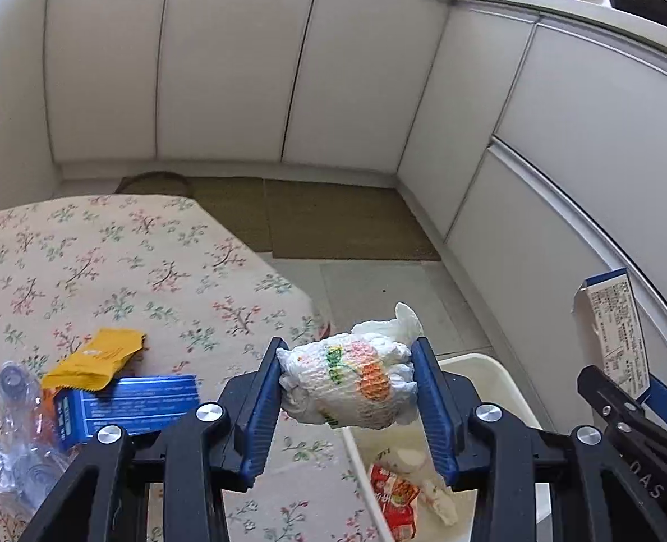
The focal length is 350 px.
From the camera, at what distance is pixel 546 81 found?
20.24 inches

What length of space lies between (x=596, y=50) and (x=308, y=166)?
90.3 centimetres

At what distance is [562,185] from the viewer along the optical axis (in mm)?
516

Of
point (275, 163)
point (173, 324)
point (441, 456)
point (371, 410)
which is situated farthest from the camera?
point (275, 163)

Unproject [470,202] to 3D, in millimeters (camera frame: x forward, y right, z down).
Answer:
(790, 334, -166)

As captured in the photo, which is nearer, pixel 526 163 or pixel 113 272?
pixel 113 272

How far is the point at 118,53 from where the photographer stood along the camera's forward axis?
67.6 cm

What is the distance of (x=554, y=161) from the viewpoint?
52.9 cm

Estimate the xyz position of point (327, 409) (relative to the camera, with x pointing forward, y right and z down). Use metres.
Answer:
(0.100, -0.002, 0.042)

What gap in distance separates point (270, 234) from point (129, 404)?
728 millimetres

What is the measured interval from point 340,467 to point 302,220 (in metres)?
0.792

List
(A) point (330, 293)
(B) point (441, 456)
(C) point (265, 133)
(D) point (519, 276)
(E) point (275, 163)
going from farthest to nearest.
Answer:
(E) point (275, 163) → (C) point (265, 133) → (A) point (330, 293) → (D) point (519, 276) → (B) point (441, 456)

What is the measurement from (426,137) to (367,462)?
887 millimetres

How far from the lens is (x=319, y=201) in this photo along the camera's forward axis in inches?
42.86

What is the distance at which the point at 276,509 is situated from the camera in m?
0.233

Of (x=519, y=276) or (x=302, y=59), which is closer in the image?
(x=519, y=276)

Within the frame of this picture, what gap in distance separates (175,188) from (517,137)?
952 millimetres

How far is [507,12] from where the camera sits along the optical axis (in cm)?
56.7

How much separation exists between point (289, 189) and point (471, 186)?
584 millimetres

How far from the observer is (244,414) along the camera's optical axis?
79mm

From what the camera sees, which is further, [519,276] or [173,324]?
[519,276]

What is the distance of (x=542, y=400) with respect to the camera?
552 mm

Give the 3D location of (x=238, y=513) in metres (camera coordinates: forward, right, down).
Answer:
(0.223, -0.080, 0.197)
